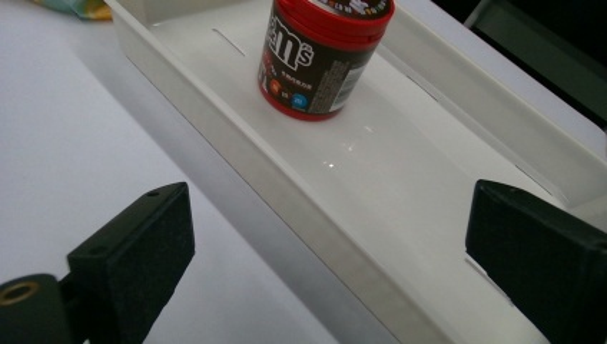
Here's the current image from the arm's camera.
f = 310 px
> Length of the straight line joining the tub at 322,59 and the point at 597,192? No need to be exact.
Approx. 22 centimetres.
> Length of the straight line joining the point at 208,109 and the point at 324,62? No need to be exact.
Approx. 7 centimetres.
> Length of the straight line joining the point at 433,95 and the point at 43,82? No need to be exact.
Approx. 27 centimetres.
> Length of the straight line joining the point at 19,257 and the point at 245,148? No need to be exact.
Approx. 10 centimetres.
